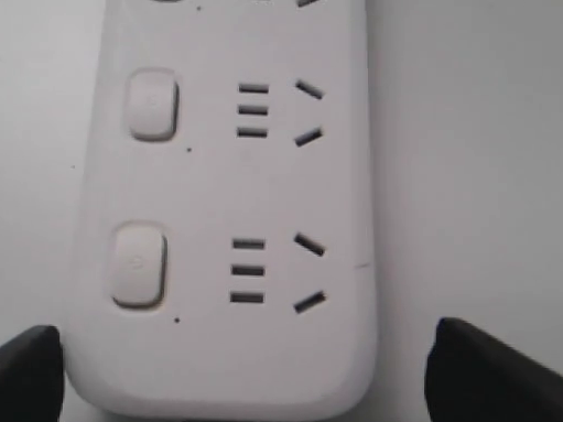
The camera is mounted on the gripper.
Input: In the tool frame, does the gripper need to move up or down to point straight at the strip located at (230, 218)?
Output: You'd move up.
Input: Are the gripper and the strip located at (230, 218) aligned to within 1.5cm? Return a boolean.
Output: false
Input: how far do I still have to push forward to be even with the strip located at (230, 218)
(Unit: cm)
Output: Around 2.1cm to go.
